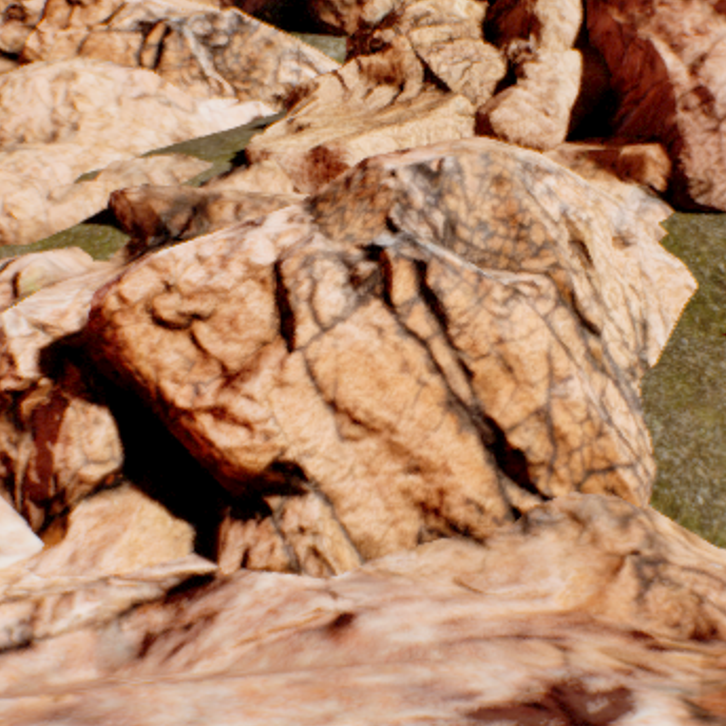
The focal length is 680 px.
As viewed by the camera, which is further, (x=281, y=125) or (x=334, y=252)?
(x=281, y=125)

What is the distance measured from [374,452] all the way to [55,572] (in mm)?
3020

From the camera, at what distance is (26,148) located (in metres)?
12.6

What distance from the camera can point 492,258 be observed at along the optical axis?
737cm

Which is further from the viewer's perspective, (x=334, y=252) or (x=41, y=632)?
(x=334, y=252)

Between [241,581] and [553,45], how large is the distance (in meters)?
11.1

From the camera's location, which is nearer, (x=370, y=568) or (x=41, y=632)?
(x=41, y=632)

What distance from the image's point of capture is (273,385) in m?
6.57

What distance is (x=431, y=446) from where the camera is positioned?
269 inches

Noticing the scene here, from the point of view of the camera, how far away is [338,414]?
6.64m

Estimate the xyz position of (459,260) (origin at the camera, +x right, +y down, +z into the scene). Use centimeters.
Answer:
(102, -107, 690)

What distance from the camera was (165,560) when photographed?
674 cm

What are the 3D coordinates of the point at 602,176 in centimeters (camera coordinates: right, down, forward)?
(402, -313, 1075)

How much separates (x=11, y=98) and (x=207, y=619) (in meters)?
11.7

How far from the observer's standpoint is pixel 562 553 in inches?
252

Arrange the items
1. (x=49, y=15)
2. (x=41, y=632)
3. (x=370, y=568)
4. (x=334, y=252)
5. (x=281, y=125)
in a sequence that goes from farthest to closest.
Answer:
(x=49, y=15) > (x=281, y=125) > (x=334, y=252) > (x=370, y=568) > (x=41, y=632)

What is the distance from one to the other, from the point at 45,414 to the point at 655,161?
9272mm

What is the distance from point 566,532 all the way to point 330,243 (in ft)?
12.5

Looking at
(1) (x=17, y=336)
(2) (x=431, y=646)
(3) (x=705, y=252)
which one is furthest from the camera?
(3) (x=705, y=252)

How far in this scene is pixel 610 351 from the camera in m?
7.79

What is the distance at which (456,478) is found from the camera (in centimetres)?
690

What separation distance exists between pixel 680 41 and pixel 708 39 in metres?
0.44

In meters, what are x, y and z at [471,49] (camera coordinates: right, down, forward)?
(2.17, -6.17, 12.80)
